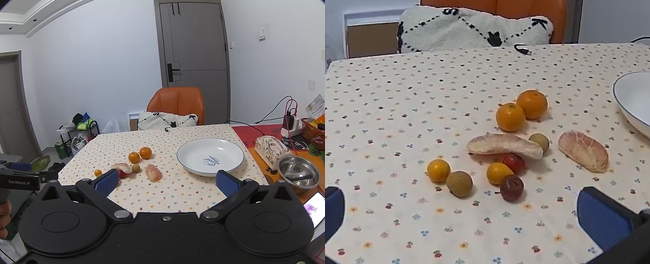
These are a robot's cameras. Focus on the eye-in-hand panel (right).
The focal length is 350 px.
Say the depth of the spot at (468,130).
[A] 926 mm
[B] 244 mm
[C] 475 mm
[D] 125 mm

C

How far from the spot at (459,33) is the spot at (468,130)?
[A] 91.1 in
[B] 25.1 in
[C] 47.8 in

B

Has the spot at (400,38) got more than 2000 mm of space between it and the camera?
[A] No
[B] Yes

A

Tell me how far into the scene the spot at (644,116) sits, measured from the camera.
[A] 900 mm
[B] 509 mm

B

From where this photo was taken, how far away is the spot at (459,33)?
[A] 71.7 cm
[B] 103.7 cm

B

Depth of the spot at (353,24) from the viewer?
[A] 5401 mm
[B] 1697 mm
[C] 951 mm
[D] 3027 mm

B

